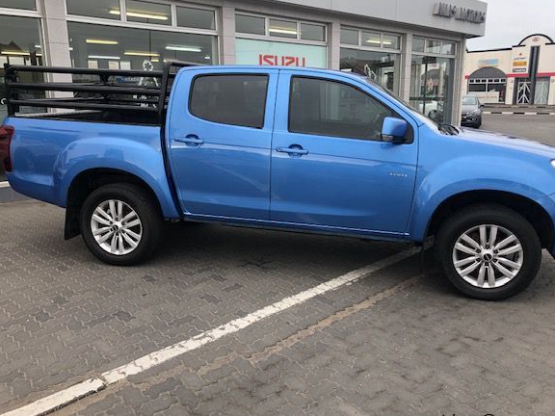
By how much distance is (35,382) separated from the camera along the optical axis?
3.03 m

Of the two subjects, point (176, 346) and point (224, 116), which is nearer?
point (176, 346)

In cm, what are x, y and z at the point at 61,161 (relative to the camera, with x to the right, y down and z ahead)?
(-206, -45, 479)

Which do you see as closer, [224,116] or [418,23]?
[224,116]

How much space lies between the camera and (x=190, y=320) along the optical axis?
3824 mm

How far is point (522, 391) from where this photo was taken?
9.56ft

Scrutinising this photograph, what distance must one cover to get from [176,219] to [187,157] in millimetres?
647

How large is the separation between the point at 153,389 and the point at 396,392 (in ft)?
4.70

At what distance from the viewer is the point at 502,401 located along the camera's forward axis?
9.26 ft

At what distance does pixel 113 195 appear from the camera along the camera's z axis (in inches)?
188

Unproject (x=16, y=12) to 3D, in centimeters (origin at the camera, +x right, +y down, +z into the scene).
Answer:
(-386, -291, 745)

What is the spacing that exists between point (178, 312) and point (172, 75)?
267cm

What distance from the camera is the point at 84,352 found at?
3354 millimetres

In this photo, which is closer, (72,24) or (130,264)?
(130,264)

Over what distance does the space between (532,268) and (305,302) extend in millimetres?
1852

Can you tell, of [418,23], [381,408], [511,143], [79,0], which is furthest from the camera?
[418,23]

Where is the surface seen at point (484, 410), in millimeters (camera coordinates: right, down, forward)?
(1146, 1125, 2746)

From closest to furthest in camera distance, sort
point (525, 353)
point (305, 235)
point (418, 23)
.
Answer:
point (525, 353), point (305, 235), point (418, 23)

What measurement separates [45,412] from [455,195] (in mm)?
3247

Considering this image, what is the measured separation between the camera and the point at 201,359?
3274mm

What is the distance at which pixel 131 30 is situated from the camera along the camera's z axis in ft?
29.1

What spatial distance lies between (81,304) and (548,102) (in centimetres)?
6183

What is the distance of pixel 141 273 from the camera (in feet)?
15.7
